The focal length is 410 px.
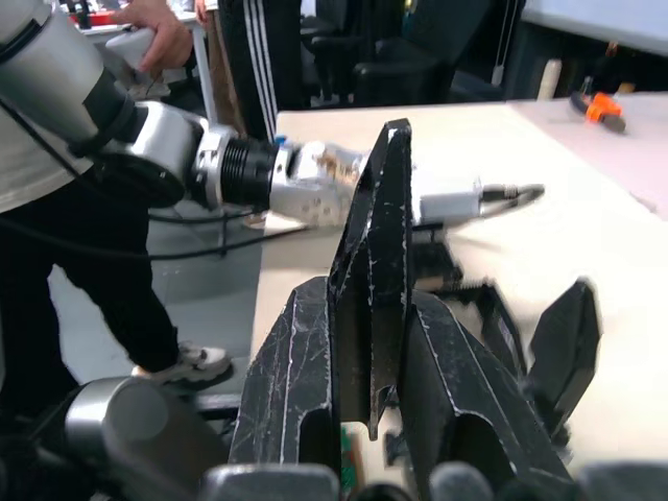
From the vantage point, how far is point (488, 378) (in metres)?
0.064

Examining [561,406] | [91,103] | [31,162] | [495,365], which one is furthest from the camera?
[31,162]

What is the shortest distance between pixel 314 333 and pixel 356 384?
2.1 centimetres

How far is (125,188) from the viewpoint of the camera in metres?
0.302

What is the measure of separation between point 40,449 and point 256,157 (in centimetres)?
28.1

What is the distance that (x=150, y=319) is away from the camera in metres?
0.944

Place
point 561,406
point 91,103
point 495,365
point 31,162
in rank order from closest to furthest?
point 495,365 < point 561,406 < point 91,103 < point 31,162

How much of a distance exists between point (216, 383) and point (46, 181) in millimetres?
678

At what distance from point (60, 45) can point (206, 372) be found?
967 millimetres

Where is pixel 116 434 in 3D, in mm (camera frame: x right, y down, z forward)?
(-187, 157, 345)

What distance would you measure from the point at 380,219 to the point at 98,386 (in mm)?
392

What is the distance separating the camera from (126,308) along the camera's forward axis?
879 millimetres

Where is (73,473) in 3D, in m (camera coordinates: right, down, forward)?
(-0.214, 0.182, 0.330)

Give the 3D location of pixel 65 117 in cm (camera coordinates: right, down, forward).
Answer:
(-17.4, -8.6, 25.8)

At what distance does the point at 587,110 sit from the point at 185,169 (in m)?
0.617

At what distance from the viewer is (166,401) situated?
39.0cm

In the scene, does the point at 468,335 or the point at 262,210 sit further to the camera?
the point at 262,210

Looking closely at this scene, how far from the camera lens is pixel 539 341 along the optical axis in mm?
164

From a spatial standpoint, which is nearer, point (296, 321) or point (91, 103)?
point (296, 321)

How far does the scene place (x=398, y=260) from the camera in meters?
0.075

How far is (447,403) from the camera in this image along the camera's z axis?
60 millimetres

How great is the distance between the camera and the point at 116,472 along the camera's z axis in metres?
0.345
